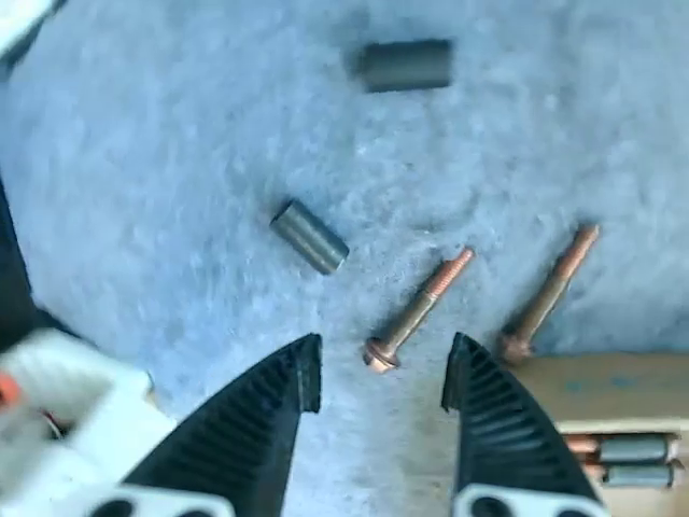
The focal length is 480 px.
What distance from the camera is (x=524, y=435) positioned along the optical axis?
0.300 ft

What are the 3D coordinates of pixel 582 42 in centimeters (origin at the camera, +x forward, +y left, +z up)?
(19.6, -9.1, 8.7)

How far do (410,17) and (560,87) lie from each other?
0.225 ft

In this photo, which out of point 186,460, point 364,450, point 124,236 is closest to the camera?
point 186,460

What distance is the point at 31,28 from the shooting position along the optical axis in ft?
0.605

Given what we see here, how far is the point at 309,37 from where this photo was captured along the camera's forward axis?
192 millimetres

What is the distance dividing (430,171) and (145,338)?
157mm

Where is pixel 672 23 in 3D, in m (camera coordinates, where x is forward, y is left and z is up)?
(0.195, -0.127, 0.095)

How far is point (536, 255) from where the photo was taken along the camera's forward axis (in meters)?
0.229

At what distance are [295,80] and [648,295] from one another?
0.195 m

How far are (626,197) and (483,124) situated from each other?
0.075m

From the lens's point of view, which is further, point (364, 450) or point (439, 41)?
point (364, 450)

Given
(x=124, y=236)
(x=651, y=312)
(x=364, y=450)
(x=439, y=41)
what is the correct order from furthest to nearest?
(x=364, y=450) → (x=651, y=312) → (x=124, y=236) → (x=439, y=41)

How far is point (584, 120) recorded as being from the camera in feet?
0.681

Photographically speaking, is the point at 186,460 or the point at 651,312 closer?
the point at 186,460

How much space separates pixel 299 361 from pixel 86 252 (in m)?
0.152

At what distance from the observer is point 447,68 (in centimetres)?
18.6

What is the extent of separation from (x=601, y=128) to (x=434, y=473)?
0.199m

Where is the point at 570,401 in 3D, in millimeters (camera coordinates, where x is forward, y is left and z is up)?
(217, -95, -63)

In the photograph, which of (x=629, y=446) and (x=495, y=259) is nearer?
(x=495, y=259)

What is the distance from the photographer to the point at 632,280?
0.236 metres

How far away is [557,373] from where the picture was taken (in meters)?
0.238

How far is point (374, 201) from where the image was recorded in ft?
0.712
